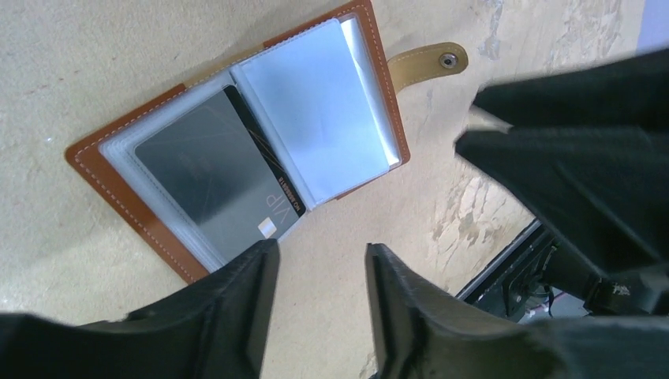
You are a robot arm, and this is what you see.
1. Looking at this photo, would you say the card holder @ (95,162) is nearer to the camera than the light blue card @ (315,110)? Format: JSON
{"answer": true}
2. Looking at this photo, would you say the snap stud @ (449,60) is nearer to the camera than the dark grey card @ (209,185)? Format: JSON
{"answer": false}
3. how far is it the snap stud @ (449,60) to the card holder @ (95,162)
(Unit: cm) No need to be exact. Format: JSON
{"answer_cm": 20}
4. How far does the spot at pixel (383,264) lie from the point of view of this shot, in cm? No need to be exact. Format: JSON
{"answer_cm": 11}
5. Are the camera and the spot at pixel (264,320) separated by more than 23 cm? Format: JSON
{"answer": false}
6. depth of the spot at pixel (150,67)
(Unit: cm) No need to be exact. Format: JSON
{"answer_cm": 15}
